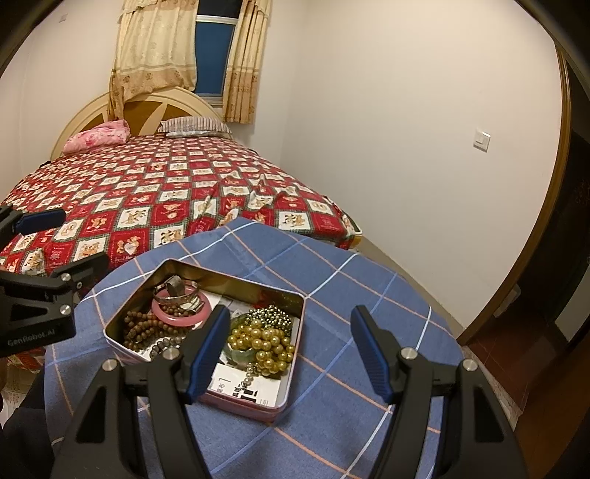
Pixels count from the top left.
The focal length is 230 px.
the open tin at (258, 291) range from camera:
287 millimeters
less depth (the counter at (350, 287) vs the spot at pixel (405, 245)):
The counter at (350, 287)
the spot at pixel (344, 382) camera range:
227 millimeters
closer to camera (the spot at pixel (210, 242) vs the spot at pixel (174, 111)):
The spot at pixel (210, 242)
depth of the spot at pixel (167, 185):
617 millimeters
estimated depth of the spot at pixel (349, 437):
168 millimeters
